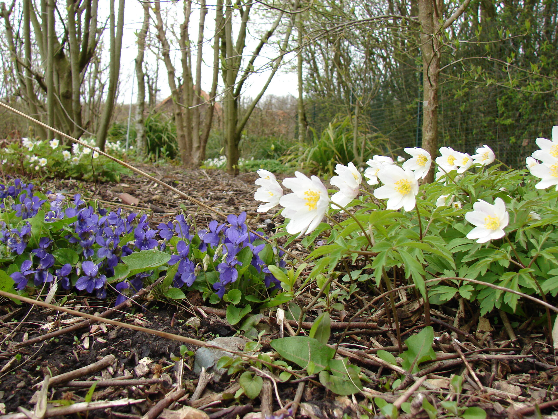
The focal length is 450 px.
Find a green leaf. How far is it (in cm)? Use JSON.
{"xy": [303, 351], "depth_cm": 32.9}
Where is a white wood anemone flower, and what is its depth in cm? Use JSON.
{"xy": [304, 203], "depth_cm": 31.2}
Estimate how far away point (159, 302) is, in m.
0.414
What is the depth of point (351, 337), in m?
0.382
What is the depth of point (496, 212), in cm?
32.1
